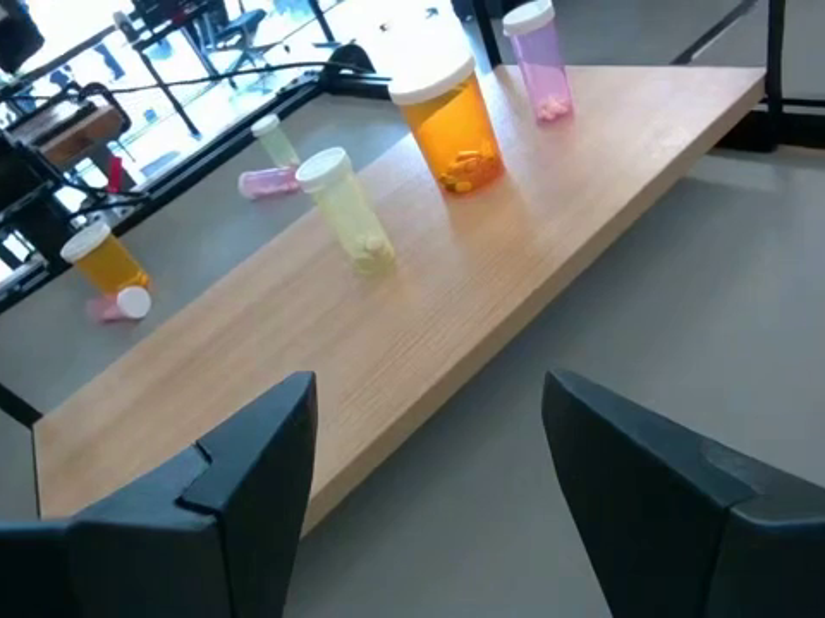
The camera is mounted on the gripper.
Should I advise someone starting from the pink bottle at pixel (x=535, y=60) to search to the left in the image for the pale bottle at pixel (x=346, y=206)?
Answer:
yes
On which side of the pink bottle at pixel (x=535, y=60), left or right as the camera sees it, should a brace go so it doesn't tip when the gripper pulls it sideways?
Answer:
left
